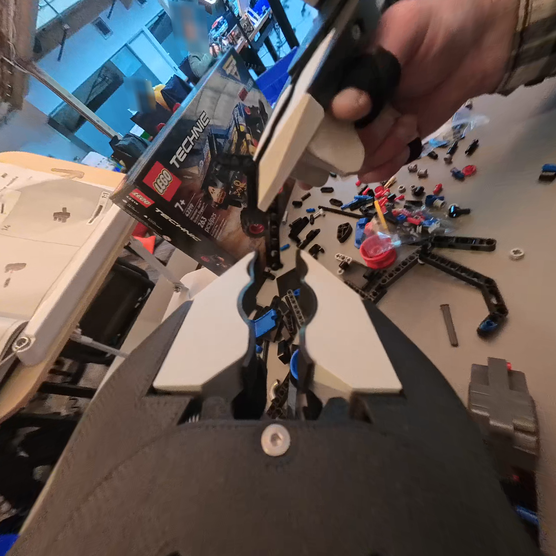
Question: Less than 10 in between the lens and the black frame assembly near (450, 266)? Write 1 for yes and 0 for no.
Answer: 1

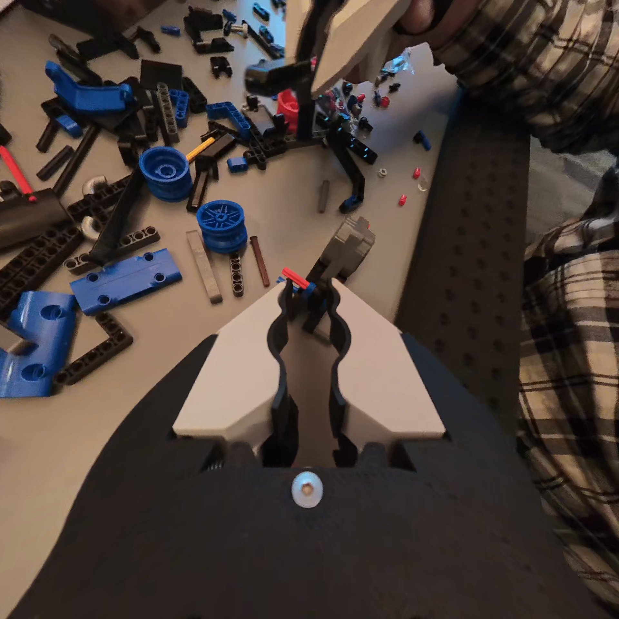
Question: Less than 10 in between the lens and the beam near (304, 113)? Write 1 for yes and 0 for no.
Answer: 1

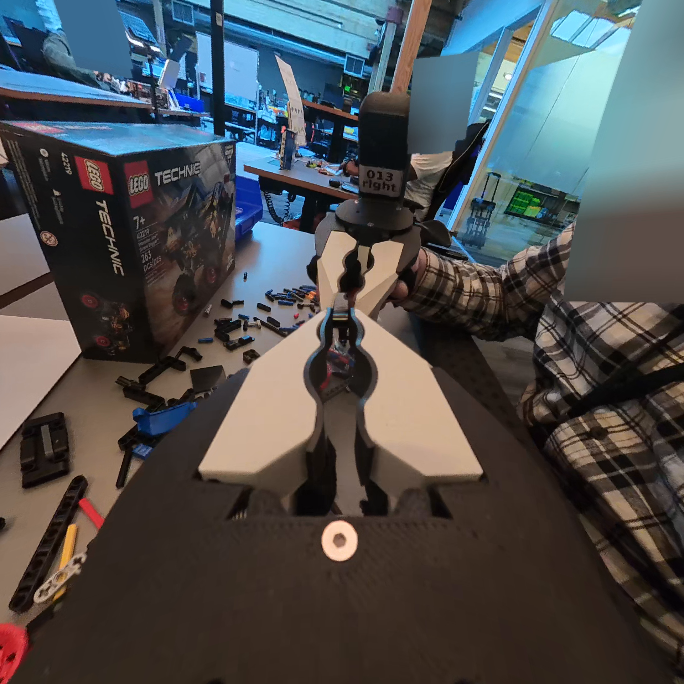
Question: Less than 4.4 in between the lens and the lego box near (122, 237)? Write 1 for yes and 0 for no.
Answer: 0

